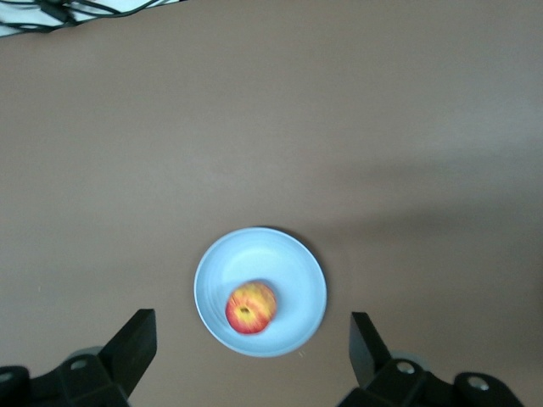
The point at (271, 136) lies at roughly 19.4 inches from the camera.
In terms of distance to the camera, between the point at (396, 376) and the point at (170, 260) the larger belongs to the point at (170, 260).
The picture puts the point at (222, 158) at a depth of 19.8 inches.
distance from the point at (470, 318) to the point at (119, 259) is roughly 21.9 inches
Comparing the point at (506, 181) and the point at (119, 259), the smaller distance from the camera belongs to the point at (506, 181).
